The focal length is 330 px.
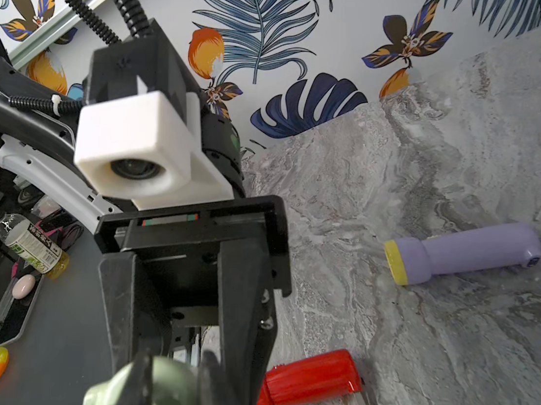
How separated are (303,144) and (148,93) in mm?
556

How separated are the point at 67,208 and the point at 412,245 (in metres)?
0.391

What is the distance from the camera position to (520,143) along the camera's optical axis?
0.490 m

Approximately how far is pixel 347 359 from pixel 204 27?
1.716ft

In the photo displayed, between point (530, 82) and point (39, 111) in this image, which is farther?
point (530, 82)

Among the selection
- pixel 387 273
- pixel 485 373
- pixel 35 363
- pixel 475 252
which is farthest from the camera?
pixel 35 363

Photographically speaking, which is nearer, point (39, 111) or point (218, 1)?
point (39, 111)

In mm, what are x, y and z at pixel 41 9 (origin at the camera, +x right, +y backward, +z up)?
(-399, -485, 322)

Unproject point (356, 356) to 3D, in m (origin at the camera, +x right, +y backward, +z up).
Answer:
(0.082, -0.387, -0.148)

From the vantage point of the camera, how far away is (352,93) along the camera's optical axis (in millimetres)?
710

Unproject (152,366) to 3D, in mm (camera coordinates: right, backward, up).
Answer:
(-34, -91, -44)

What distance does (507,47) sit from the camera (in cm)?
60.8

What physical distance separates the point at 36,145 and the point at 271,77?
0.481m

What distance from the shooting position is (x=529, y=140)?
1.601 feet

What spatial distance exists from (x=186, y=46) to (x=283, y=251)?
0.540 meters

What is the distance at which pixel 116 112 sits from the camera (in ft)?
0.322

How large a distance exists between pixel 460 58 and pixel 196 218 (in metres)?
0.691

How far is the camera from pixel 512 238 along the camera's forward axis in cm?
38.5

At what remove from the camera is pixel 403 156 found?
542mm

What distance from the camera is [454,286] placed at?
1.328 ft

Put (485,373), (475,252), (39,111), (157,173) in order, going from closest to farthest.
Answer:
(157,173) → (39,111) → (485,373) → (475,252)

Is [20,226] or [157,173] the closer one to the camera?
[157,173]

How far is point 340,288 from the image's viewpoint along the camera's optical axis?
441 mm
